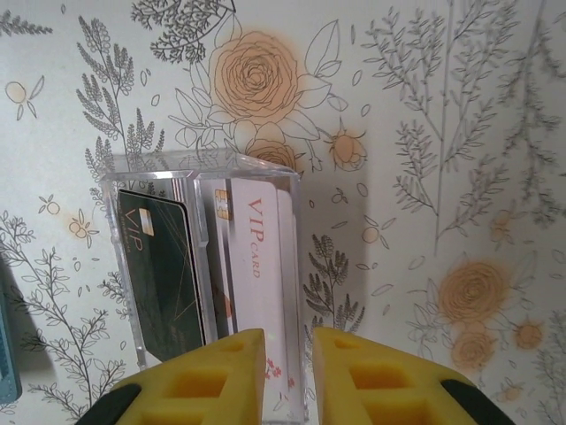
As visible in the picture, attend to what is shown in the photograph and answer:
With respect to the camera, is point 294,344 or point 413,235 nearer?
point 294,344

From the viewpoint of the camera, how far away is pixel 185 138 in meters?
0.161

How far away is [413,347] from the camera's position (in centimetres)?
21.1

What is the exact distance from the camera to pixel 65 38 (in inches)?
5.68

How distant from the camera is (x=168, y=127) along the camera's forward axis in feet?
0.522

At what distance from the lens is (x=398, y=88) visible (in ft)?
0.549

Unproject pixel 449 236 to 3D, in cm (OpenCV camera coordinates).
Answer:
(9.2, 1.4, 19.3)

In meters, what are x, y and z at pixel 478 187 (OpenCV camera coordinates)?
(0.105, -0.014, 0.187)

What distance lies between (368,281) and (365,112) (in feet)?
0.301

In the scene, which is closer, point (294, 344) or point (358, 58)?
point (294, 344)

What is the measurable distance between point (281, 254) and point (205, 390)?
54mm

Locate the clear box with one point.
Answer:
(203, 168)

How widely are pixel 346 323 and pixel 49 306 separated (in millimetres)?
159

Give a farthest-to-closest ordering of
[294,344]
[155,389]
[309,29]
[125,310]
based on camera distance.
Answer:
[125,310] → [309,29] → [294,344] → [155,389]

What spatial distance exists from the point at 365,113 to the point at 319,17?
4.8cm

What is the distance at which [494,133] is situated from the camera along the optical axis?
17.9 centimetres

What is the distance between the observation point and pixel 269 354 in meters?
0.138

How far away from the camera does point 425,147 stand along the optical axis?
0.581 ft
